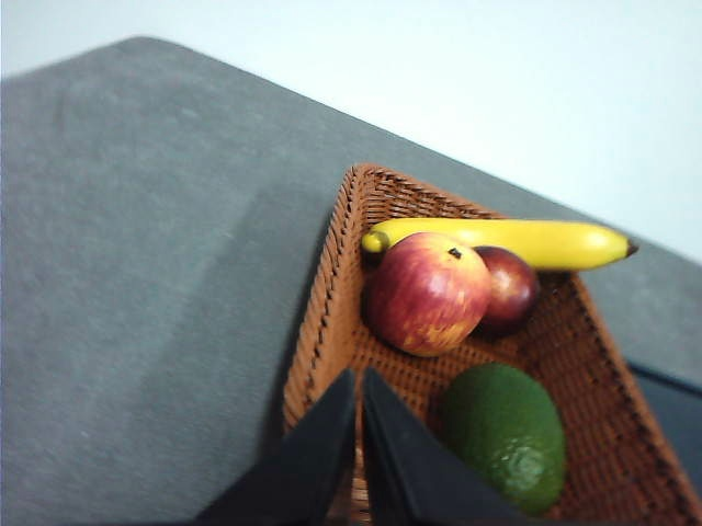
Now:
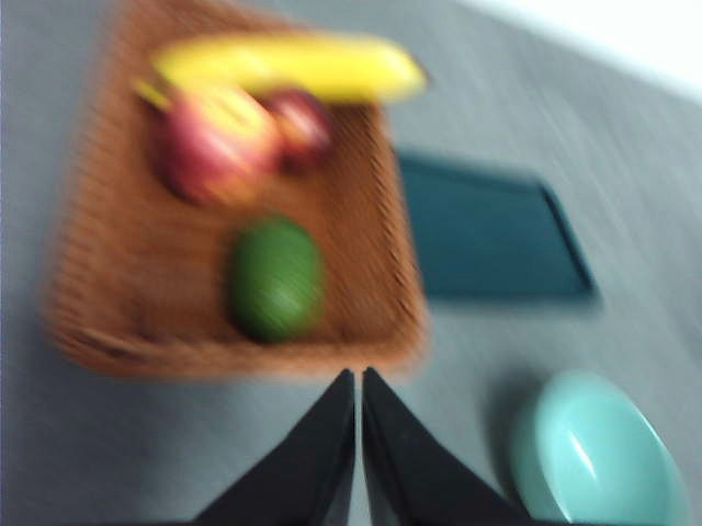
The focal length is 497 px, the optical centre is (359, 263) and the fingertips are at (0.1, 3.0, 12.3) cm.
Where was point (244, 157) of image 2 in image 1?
[458, 293]
